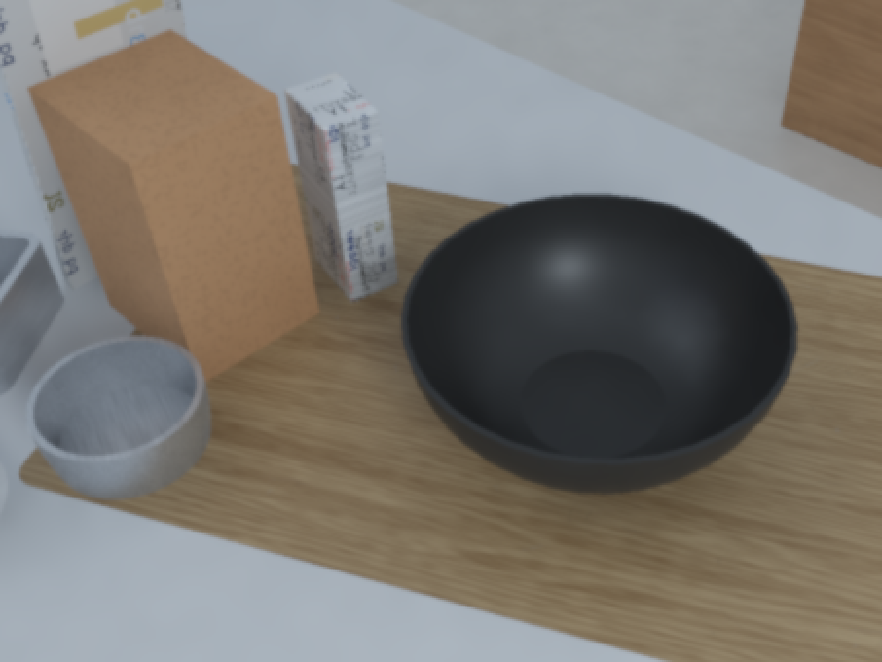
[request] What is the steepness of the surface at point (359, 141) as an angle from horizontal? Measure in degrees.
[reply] 90
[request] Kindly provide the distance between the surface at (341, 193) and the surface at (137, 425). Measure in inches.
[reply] 6.3
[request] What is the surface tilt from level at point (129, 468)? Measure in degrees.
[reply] 88
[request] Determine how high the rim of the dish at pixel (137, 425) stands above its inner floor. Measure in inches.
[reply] 1.2
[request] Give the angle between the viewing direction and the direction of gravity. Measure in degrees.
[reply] 47
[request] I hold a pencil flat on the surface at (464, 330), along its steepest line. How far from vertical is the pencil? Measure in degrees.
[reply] 40
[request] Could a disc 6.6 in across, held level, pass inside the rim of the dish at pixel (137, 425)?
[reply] no
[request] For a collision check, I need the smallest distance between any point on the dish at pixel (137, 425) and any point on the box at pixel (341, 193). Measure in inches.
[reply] 4.0
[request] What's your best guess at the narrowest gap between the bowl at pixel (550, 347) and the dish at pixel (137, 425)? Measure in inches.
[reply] 4.1
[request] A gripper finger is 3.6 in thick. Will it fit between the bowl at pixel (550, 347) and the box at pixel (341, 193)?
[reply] no
